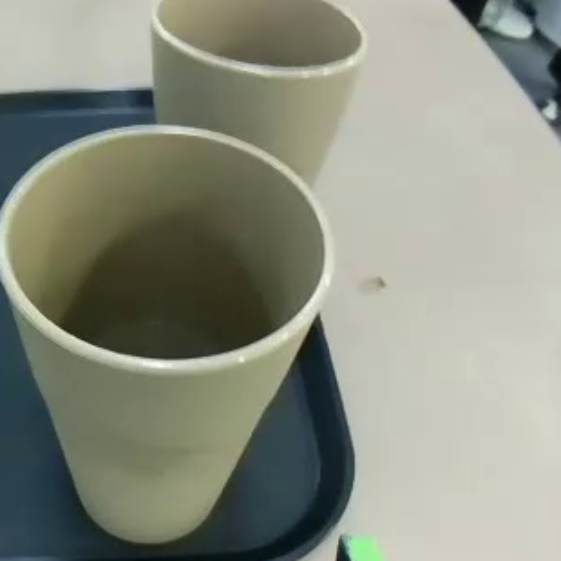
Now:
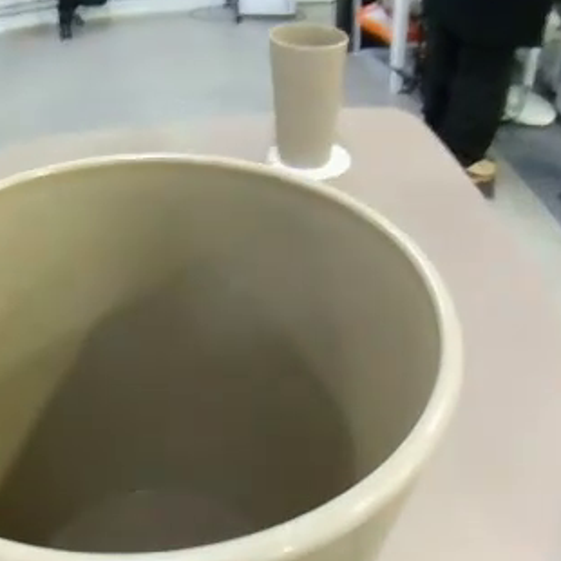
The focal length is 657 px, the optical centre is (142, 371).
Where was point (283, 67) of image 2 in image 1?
out of view
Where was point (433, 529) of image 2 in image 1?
[423, 320]
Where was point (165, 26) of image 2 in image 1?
out of view
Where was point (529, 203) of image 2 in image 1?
hidden
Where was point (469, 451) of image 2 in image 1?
[462, 247]
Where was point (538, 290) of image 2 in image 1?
[531, 116]
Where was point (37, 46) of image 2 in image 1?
out of view
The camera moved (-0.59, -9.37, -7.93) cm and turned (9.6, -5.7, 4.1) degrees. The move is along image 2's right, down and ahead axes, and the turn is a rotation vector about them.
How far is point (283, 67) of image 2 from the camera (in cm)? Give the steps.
Same point in image 1: out of view, so can't triangulate
Depth by eye ≈ 63.1 cm
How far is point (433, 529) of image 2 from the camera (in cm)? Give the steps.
Same point in image 1: (423, 320)
Lens distortion: too large to triangulate
Depth by eye ≈ 41.7 cm
